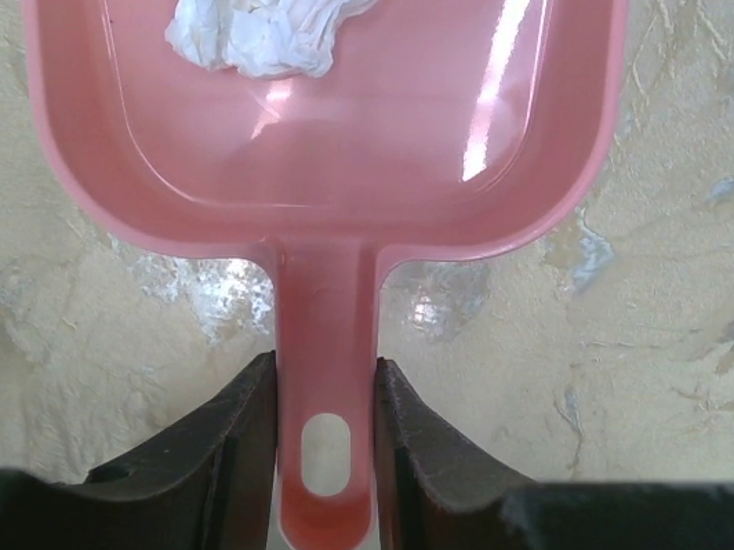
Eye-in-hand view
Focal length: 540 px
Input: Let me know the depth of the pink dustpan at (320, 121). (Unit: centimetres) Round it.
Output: around 15 cm
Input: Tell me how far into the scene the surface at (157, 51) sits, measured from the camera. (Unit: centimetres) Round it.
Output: around 14 cm
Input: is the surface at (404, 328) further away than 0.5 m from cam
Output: no
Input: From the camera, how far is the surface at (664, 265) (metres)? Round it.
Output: around 0.19 m
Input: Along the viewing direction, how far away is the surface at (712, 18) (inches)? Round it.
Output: around 6 in
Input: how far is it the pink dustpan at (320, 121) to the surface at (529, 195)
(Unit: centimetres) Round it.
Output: around 6 cm
